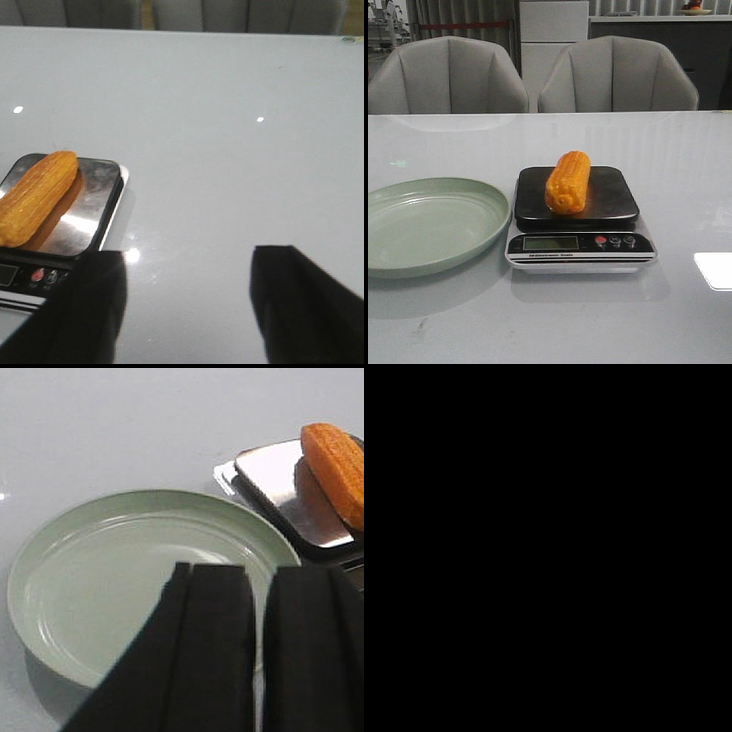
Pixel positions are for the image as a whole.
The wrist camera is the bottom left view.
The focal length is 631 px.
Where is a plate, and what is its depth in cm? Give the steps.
Pixel: (58, 534)
Opposite edges: (17, 635), (267, 523)
Size in the image = √((267 - 17)² + (635 - 523)²) = 274 px
True size ≈ 19.4 cm
Distance = focal length · true size / size in the image = 631 · 19.4 / 274 = 44.7 cm
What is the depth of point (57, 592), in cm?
42.9
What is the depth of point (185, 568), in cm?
11.0
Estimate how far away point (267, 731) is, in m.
0.085
